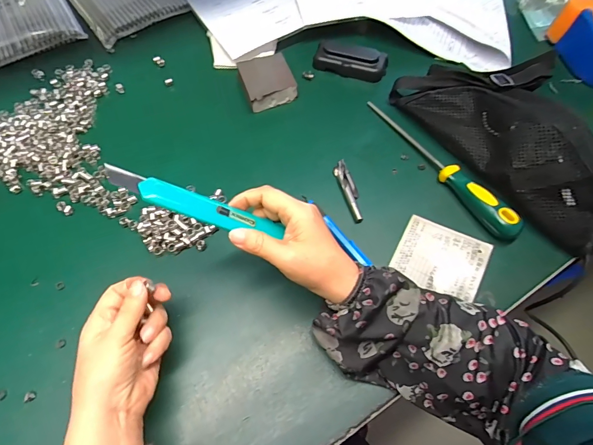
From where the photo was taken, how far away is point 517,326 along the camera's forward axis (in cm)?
30.7

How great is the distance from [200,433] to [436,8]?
741 mm

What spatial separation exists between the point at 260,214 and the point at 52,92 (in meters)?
0.419

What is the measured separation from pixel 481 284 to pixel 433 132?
0.658 feet

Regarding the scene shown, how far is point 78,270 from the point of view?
15.13 inches

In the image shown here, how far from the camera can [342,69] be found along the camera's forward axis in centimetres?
53.0

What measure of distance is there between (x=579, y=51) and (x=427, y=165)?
0.307m

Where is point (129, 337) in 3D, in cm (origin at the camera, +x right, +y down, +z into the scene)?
(-13.1, 9.0, 26.8)

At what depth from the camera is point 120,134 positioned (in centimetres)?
47.8

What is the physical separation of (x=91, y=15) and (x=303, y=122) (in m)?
0.417

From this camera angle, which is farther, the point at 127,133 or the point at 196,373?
the point at 127,133

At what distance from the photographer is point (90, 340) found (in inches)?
10.71

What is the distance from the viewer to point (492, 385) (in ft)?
0.952

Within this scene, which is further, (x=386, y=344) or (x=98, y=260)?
(x=98, y=260)

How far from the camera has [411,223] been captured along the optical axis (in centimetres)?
41.4

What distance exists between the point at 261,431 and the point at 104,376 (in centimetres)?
14.5

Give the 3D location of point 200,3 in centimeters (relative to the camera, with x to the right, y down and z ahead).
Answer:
(-16.8, -38.1, 60.6)

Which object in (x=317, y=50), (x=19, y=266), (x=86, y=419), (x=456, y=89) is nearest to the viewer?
(x=86, y=419)

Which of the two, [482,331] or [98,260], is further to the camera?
[98,260]

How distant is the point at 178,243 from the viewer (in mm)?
392

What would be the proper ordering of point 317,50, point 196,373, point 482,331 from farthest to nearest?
point 317,50 > point 196,373 > point 482,331

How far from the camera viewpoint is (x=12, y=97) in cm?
50.5

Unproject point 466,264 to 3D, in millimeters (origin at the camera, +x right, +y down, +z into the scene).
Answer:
(184, 46, 390)
